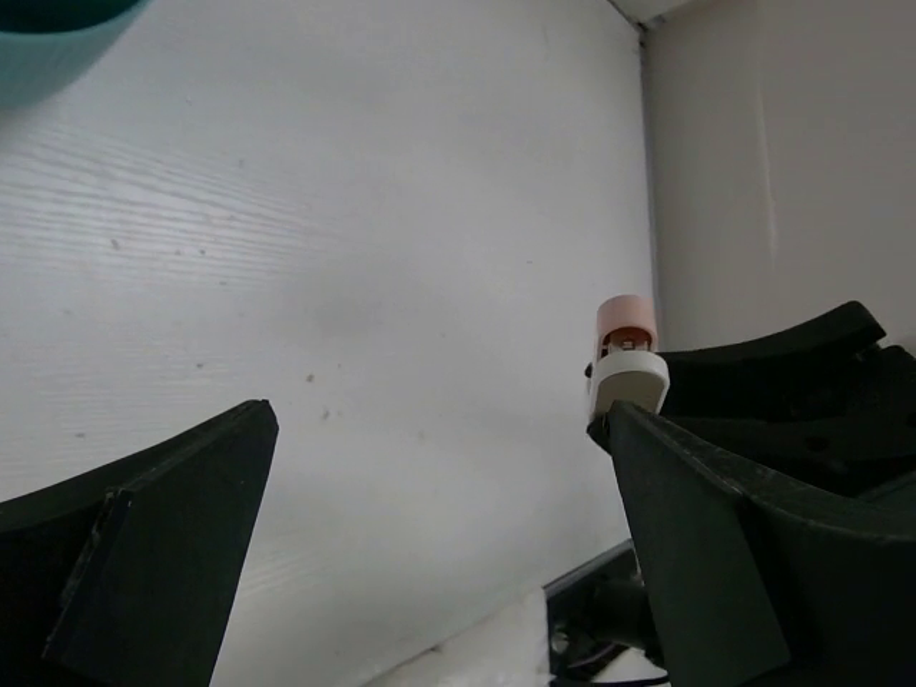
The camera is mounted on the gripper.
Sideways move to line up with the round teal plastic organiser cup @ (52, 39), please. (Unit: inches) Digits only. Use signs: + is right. -5.0
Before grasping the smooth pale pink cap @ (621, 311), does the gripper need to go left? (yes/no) no
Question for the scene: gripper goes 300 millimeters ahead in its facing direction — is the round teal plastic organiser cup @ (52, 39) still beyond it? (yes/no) no
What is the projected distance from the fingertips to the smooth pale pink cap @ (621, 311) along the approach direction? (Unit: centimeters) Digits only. 6.1
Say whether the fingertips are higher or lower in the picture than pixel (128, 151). lower
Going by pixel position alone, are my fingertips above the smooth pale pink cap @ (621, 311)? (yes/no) no
